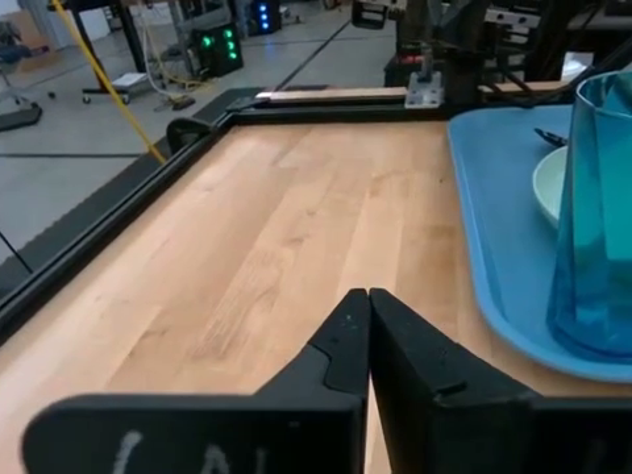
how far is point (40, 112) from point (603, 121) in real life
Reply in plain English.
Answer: The actual distance between point (603, 121) and point (40, 112) is close to 444.0 centimetres.
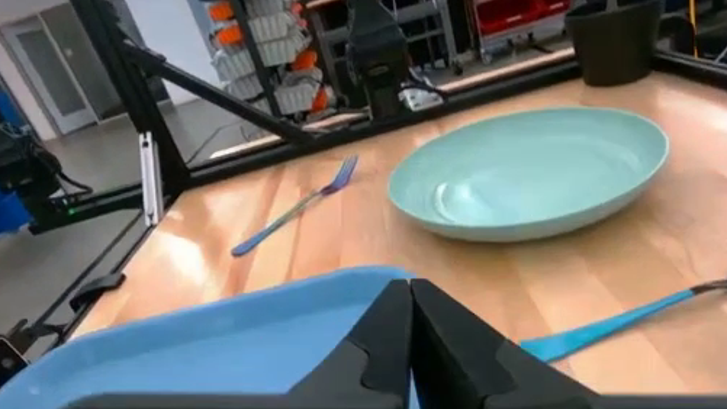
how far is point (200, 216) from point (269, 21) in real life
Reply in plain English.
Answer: The actual distance between point (269, 21) and point (200, 216) is close to 264.6 centimetres.
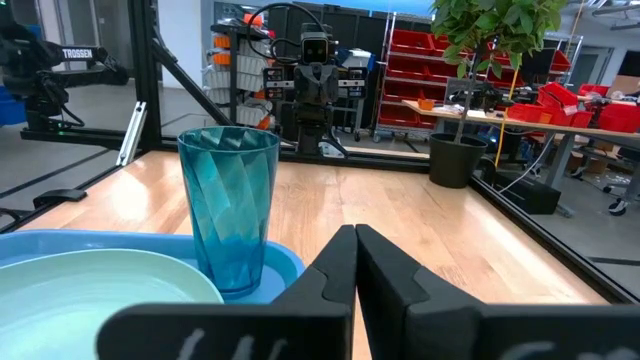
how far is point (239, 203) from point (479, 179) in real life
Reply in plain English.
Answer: The actual distance between point (479, 179) and point (239, 203) is close to 59.0 centimetres.
